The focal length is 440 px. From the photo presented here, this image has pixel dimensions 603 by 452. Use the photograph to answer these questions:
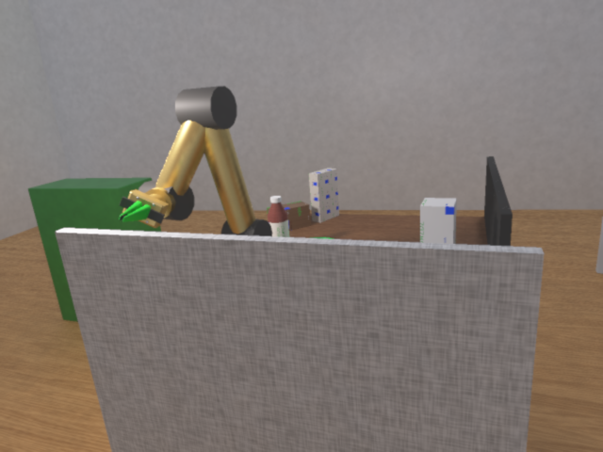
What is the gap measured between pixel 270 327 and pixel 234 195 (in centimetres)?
43.7

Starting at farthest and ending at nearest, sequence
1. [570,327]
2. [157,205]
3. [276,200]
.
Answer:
1. [570,327]
2. [276,200]
3. [157,205]

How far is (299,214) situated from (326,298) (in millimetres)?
881

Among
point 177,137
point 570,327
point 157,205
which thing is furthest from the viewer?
point 570,327

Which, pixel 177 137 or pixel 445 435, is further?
pixel 177 137

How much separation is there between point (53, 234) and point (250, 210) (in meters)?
1.736

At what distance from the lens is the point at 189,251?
66.6 centimetres

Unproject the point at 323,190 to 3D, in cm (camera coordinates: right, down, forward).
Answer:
(7.6, -12.2, 152.0)

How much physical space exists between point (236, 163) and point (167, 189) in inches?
6.50

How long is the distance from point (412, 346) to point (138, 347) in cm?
46.9

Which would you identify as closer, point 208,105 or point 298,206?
point 208,105

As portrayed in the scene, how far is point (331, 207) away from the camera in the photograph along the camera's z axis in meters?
1.564

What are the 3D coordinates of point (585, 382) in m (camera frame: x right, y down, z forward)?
(1.081, 0.597, 1.678)

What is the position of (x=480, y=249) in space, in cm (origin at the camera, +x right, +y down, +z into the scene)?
(21.4, 2.8, 52.6)

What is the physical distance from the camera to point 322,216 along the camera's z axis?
60.51 inches

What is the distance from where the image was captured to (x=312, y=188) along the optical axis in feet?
4.979

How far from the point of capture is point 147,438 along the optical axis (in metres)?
0.837

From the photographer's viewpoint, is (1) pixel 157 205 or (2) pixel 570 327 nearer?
(1) pixel 157 205

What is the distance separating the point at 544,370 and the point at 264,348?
5.078ft

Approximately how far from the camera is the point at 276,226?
1.229m

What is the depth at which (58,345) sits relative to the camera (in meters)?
2.253

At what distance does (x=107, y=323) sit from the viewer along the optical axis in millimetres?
776

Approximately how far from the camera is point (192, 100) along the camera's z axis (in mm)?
909
